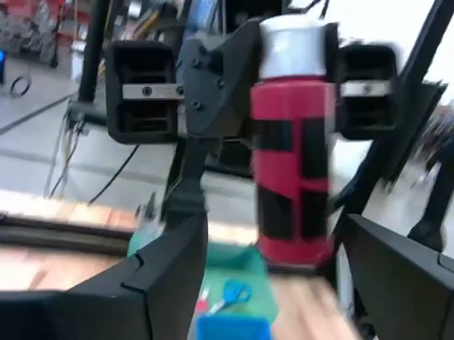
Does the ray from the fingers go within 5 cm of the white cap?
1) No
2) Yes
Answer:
1
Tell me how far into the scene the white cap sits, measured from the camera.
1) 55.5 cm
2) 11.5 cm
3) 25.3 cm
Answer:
2
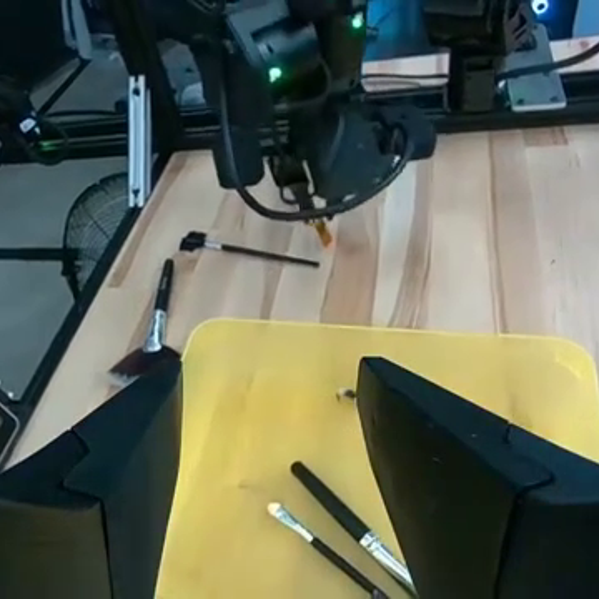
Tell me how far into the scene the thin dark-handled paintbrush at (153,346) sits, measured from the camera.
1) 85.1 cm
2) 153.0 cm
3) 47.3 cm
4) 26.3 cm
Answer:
3
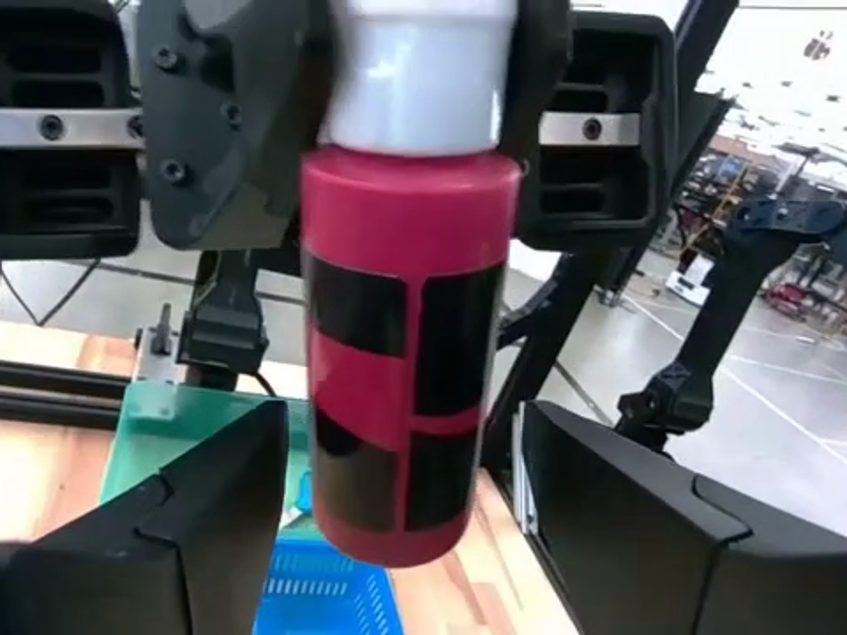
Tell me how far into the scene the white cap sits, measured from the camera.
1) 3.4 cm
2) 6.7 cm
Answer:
2
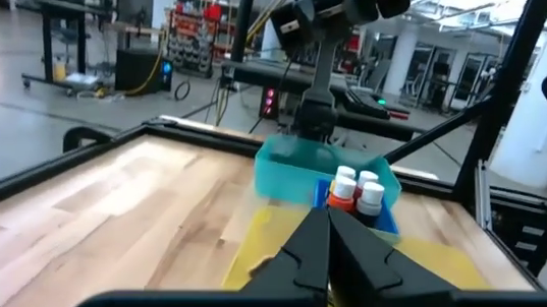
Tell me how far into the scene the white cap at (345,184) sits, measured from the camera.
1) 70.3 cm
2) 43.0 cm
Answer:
2
